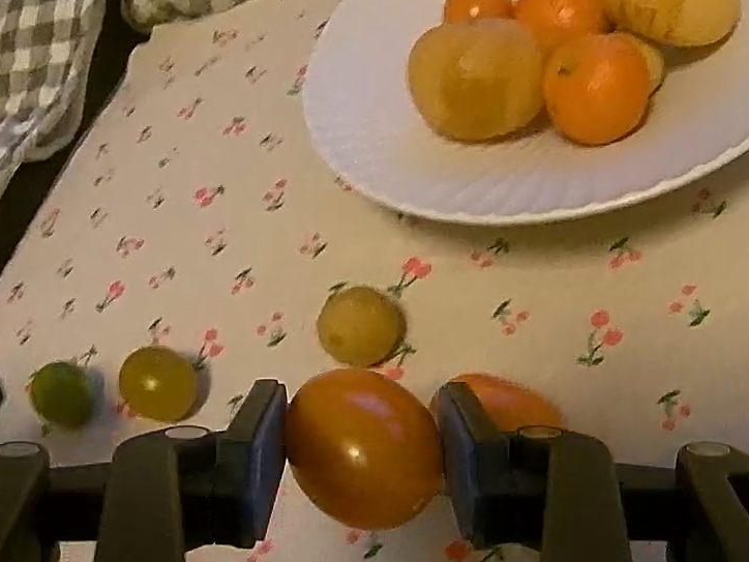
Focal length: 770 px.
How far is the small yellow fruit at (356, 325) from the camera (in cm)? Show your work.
True span ≈ 2.9 cm
Opposite edges: (321, 308), (399, 347)
Span in pixels = √((399 − 321)² + (347 − 308)²) = 87 px
Depth = focal length × true span / span in pixels = 770 × 2.9 / 87 = 25.7 cm
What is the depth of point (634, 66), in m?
0.235
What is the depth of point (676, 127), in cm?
23.4
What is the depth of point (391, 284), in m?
0.279
